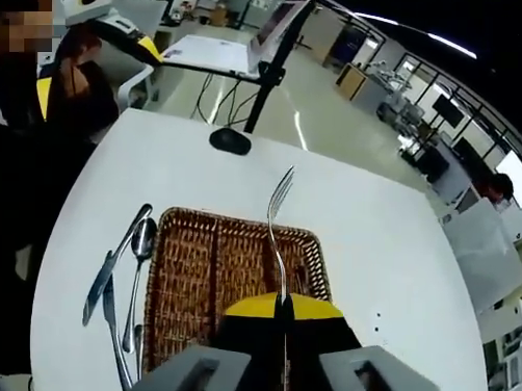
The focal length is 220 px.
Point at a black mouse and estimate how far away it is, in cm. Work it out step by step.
Position in the image: (225, 139)
Edges: (212, 133), (249, 151)
Size in the image = √((249 - 212)² + (151 - 133)²) = 41 px
True size ≈ 9.8 cm
Depth = focal length × true size / size in the image = 220 × 9.8 / 41 = 52.6 cm
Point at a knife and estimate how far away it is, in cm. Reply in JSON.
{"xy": [103, 278], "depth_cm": 22.0}
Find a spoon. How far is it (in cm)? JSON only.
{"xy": [145, 234], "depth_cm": 27.0}
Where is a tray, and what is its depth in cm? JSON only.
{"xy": [213, 260], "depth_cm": 31.5}
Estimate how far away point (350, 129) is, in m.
3.426
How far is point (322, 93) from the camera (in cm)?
418.6
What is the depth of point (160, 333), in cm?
21.5
